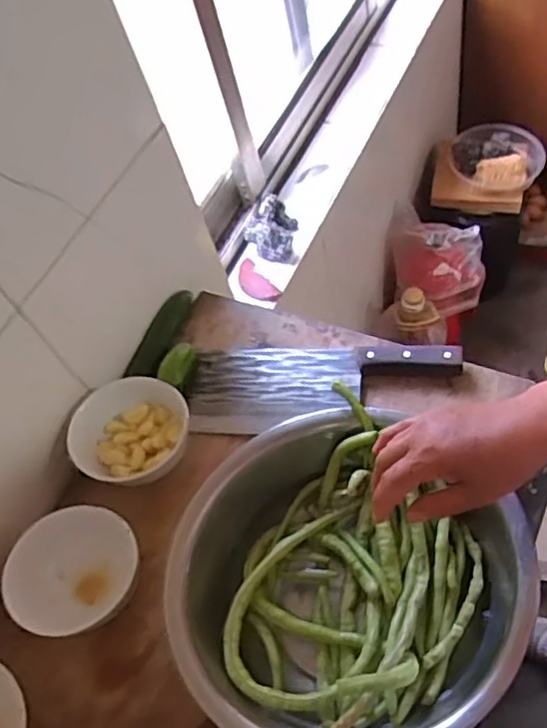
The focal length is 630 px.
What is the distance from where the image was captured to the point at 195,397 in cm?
68.9

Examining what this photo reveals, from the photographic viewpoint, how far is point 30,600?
549mm

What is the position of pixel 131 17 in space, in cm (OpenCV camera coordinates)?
(-17.4, -44.8, 96.8)

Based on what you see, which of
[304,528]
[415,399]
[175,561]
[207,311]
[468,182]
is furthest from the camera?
[468,182]

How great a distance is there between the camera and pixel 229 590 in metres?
0.541

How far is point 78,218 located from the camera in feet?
2.015

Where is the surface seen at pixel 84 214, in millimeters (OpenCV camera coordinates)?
(-158, -124, 622)

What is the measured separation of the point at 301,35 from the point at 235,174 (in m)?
0.305

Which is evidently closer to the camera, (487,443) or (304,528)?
(487,443)

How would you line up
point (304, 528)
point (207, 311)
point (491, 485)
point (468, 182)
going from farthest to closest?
point (468, 182) > point (207, 311) > point (304, 528) > point (491, 485)

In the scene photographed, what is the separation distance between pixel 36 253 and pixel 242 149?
1.793ft

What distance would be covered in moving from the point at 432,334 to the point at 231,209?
48.5 cm

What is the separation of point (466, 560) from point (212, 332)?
381 mm

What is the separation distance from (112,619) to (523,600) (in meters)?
0.348

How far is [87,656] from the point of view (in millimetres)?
541

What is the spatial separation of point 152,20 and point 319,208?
348mm

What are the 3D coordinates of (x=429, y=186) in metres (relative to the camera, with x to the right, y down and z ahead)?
(0.356, -0.387, 1.443)

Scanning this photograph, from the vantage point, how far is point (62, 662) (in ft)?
1.770

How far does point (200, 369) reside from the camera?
2.322 ft

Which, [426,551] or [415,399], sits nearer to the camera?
[426,551]

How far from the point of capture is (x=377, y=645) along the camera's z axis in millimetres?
474

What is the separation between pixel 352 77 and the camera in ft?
4.139

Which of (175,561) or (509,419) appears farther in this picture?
(175,561)
